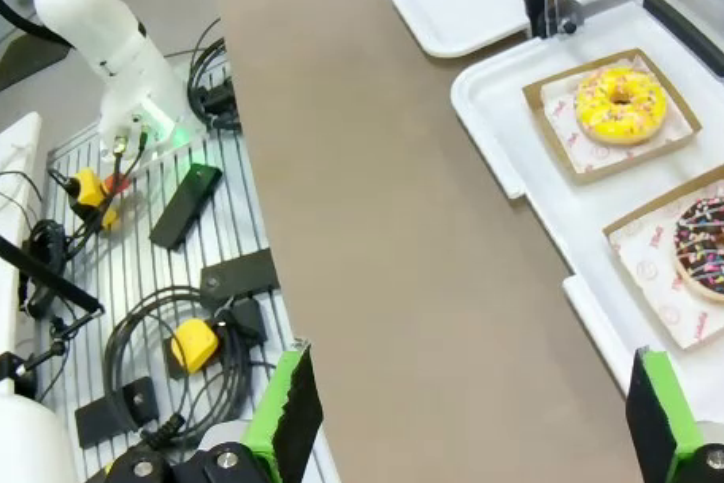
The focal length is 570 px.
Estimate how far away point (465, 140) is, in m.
0.606
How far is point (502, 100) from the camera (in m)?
0.615
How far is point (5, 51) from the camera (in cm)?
297.6
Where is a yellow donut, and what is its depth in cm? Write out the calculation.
Location: (621, 102)
Edge pixels: (575, 106), (666, 106)
Apparent size = 666 − 575 = 91 px
Physical size ≈ 9.2 cm
Depth = focal length × physical size ÷ apparent size = 570 × 9.2 ÷ 91 = 57.6 cm
